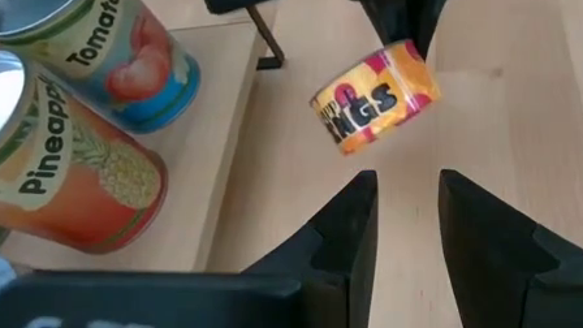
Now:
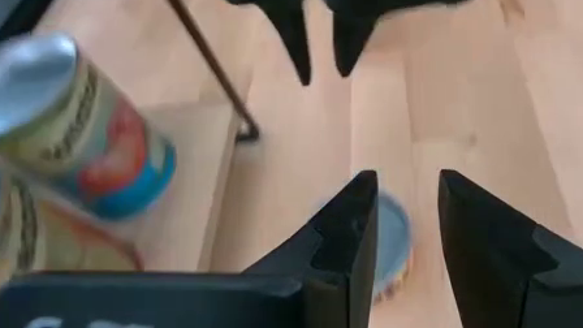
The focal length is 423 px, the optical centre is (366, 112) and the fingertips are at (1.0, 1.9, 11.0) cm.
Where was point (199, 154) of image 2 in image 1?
[222, 71]
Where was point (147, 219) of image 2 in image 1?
[172, 130]
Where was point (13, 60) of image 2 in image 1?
out of view
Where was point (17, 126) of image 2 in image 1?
[44, 26]
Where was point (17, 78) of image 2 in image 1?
out of view
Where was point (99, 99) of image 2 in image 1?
[121, 7]
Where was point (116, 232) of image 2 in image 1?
[141, 139]
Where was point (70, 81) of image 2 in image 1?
out of view
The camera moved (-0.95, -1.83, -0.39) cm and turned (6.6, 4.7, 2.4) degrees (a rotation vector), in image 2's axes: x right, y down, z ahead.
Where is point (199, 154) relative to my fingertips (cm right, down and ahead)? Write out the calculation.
In image 1: (222, 71)
Lens distortion: small
Without the rotation = (222, 71) rotated by (-6.6, -4.7, -2.4) degrees = (182, 126)
Shift in y = 126 - 154 = -28 px
Pixels from centre = 126 - 112 = 14 px
Depth = (focal length · move down - pixels from centre · move ahead) / shift = (423 · (-1.83) - 14 · (-0.39)) / (-28) = (-774.09 - (-5.46)) / (-28) = -768.63 / (-28) = 27.5 cm
Right of the camera = (x - centre x) · depth / focal length = (199 - 366) · 27.5 / 423 = -10.9 cm
Down from the camera = (y - centre y) · depth / focal length = (154 - 112) · 27.5 / 423 = 2.7 cm
Offset = (right, down, depth) - fingertips = (-10.9, 2.7, 27.5) - (1.0, 1.9, 11.0) = (-11.9, 0.8, 16.5) cm
Would the fingertips close on that exact spot? no
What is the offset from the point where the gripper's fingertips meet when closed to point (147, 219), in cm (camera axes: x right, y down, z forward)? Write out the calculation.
In image 1: (172, 130)
Lens distortion: small
Without the rotation = (172, 130) rotated by (-6.6, -4.7, -2.4) degrees = (127, 191)
Shift in y = 191 - 219 = -28 px
Pixels from centre = 191 - 112 = 79 px
Depth = (focal length · move down - pixels from centre · move ahead) / shift = (423 · (-1.83) - 79 · (-0.39)) / (-28) = (-774.09 - (-30.81)) / (-28) = -743.28 / (-28) = 26.5 cm
Right of the camera ≈ -13.9 cm
Down from the camera ≈ 6.8 cm
Offset = (right, down, depth) - fingertips = (-13.9, 6.8, 26.5) - (1.0, 1.9, 11.0) = (-14.9, 4.9, 15.5) cm
Would the fingertips close on that exact spot? no
